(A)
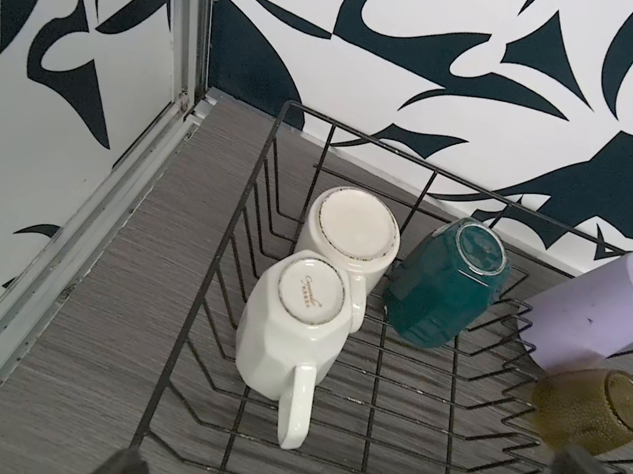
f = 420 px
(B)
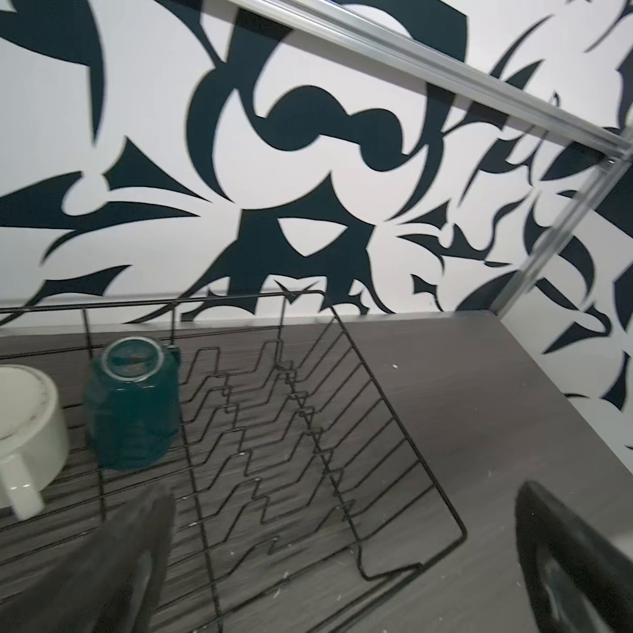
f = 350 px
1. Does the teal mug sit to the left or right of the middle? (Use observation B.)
Left.
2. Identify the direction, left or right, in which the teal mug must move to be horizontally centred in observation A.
Left.
